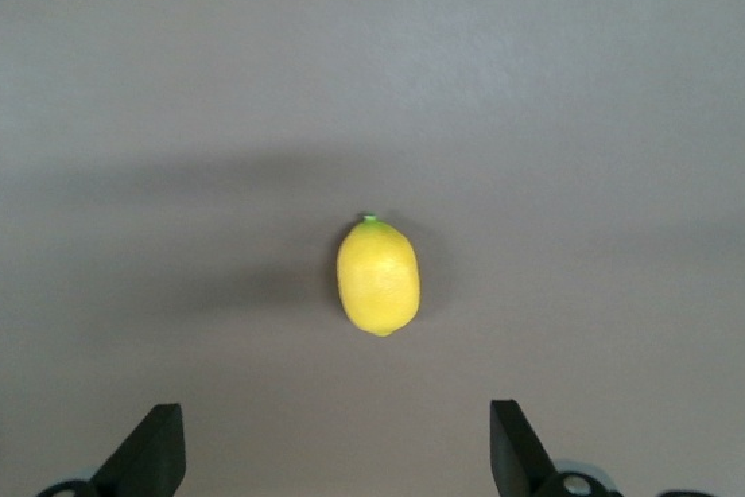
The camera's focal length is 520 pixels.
L/R of the lemon w.r.t. gripper	right
the lemon vert. offset from the tool axis, wrist cam (mm; use signs: + is up)	5
